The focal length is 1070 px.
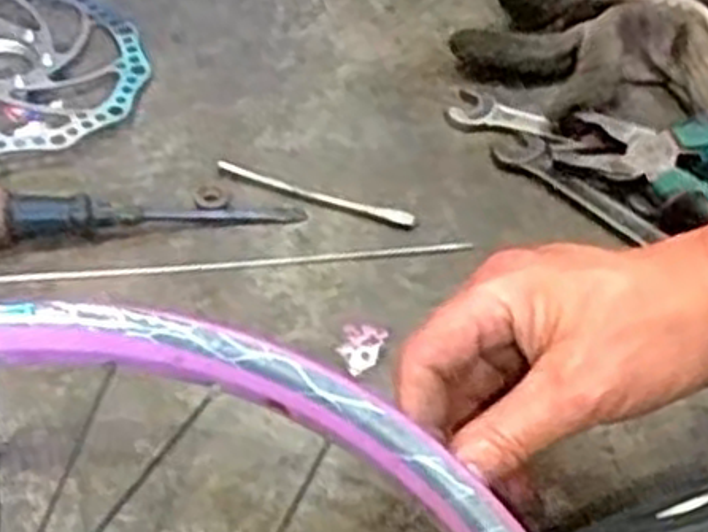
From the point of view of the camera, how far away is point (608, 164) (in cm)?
56.0

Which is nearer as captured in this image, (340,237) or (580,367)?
(580,367)

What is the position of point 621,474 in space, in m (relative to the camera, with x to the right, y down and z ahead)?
(0.117, 0.091, 0.466)

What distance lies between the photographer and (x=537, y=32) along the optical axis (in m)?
0.622

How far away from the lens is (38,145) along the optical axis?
0.550 meters

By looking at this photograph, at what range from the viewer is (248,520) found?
17.33 inches

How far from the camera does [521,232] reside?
0.548 meters

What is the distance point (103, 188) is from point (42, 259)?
0.057 metres

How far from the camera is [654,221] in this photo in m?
0.539

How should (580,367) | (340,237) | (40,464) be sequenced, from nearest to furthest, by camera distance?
(580,367) < (40,464) < (340,237)

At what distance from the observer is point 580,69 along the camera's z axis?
604 millimetres

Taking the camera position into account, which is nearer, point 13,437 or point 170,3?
point 13,437

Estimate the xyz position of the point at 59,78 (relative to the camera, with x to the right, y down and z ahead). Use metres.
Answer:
(-0.161, -0.102, 0.591)

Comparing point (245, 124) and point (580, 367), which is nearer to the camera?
point (580, 367)

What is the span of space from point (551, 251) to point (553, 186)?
18.6cm

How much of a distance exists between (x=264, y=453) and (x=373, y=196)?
6.33 inches

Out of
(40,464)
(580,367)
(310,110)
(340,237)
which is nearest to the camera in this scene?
(580,367)

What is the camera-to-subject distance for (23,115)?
56.9 centimetres

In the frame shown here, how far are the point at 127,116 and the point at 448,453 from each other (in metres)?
0.299

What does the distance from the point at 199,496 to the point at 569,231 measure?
23.2 centimetres

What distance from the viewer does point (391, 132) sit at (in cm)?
58.8

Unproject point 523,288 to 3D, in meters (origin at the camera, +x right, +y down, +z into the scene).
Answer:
(0.060, 0.008, 0.378)

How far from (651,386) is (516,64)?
292 mm
